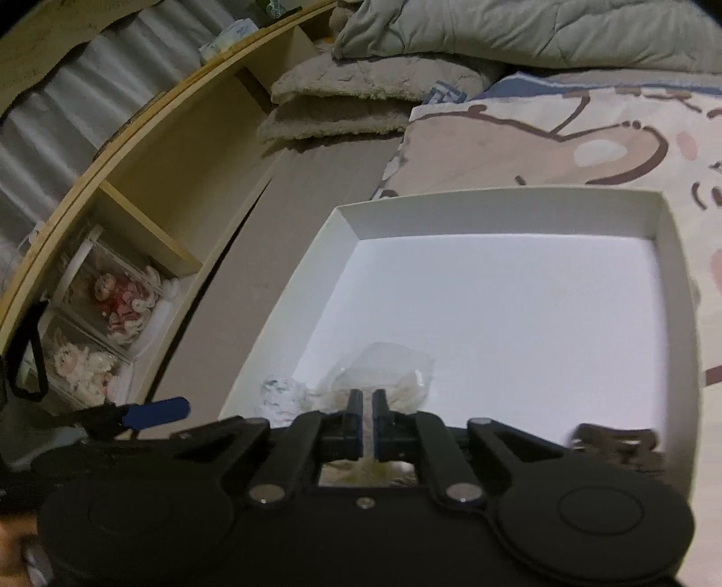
Pick the farther one: the point at [209, 153] or the point at [611, 288].
point at [209, 153]
Could you check which is nearer to the camera, the point at [132, 186] or the point at [486, 232]?
point at [486, 232]
How far back from the lens is the point at [141, 356]? Report lengths in cm.
51
What's the z-distance of the point at [502, 167] from the camera? Report lengths in cm.
34
please estimate depth for the point at [516, 351]
Report lengths in cm.
22
What's the 3D distance the point at [611, 288] to the point at [209, 153]? Report lengths in cm.
93
Could you tell me how far apart the point at [502, 167] and the point at [516, 351] really are? Report lengths in cm.
23
